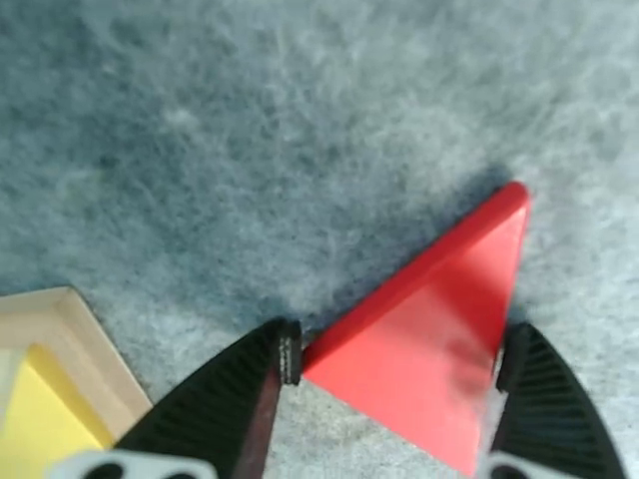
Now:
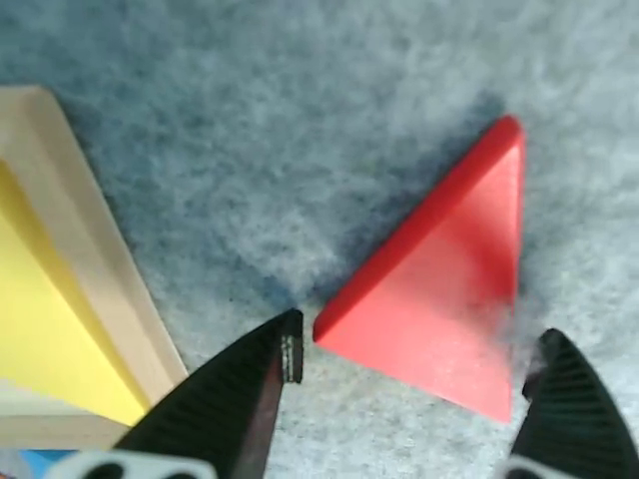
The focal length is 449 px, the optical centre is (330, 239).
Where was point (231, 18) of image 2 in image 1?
[197, 231]
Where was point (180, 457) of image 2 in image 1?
on the gripper
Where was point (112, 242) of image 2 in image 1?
[129, 389]
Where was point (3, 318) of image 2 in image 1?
[50, 456]
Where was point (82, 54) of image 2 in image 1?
[94, 264]
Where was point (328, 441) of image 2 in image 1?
out of view
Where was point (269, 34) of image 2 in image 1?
[226, 237]
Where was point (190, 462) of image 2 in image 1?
on the gripper
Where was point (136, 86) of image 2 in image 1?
[135, 279]
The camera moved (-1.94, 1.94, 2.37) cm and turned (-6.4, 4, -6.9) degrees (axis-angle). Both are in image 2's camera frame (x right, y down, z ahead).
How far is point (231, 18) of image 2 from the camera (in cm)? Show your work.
In image 1: (197, 231)
Lens distortion: small
With the camera's turn undone = (197, 231) rotated by (6.4, -4, 6.9) degrees = (166, 161)
Shift in y = 161 - 18 = 143 px
Pixels from centre = 161 - 239 = -78 px
Depth = (focal length × move down - pixels from centre × move ahead) / shift = (449 × 1.94 - (-78) × 2.37) / 143 = (871.06 - (-184.86)) / 143 = 1055.92 / 143 = 7.4 cm
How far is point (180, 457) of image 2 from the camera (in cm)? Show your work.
In image 1: it moves with the camera, so can't triangulate
Depth by eye ≈ 7.5 cm
